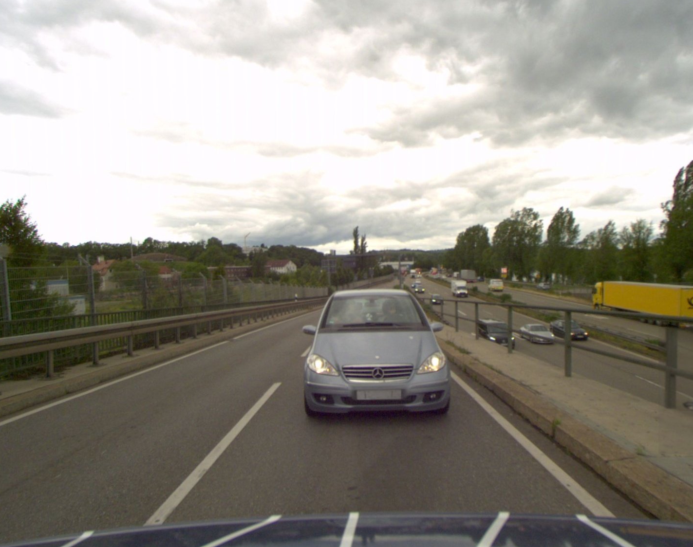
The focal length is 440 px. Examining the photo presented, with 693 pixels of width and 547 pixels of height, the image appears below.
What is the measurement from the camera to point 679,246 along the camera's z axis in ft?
186

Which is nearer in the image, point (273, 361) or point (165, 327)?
point (273, 361)

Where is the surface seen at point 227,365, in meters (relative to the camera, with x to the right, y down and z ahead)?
(-2.82, 2.17, 10.36)

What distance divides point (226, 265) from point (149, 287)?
47.6 ft

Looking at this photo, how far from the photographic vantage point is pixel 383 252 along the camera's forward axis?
6927cm

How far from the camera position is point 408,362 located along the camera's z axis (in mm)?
5192

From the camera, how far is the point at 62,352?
25.4ft

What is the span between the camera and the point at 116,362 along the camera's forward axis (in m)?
10.2

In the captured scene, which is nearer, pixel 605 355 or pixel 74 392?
pixel 74 392

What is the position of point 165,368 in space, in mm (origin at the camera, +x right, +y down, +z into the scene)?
(-4181, 2193, 10168)

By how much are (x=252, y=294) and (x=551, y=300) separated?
5863 cm

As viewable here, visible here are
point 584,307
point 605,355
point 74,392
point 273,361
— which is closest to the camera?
point 74,392

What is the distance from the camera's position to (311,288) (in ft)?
157

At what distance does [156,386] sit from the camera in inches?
320

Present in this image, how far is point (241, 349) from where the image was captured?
13.2m

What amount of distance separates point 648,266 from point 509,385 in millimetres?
89075

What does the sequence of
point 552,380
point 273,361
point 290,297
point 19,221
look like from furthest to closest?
point 290,297
point 19,221
point 273,361
point 552,380

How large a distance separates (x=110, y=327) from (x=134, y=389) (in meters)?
3.37

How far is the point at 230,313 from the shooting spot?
1738cm

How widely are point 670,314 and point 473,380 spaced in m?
44.2

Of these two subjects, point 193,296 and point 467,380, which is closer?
point 467,380

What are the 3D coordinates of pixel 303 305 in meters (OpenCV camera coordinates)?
(-4.02, 2.97, 40.23)

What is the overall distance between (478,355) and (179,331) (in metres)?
8.38
